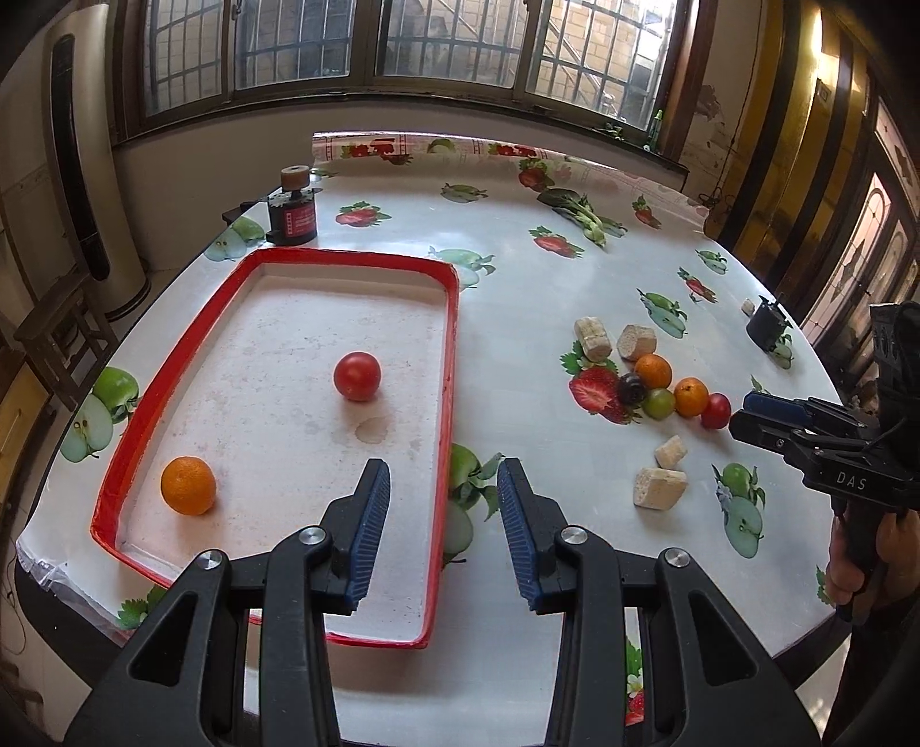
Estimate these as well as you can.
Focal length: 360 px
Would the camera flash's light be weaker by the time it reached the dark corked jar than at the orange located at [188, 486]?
yes
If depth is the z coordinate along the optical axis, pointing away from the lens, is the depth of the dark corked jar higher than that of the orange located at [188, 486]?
yes
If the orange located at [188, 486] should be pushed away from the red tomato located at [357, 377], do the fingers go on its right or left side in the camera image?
right
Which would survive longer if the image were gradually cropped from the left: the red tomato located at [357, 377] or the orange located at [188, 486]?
the red tomato
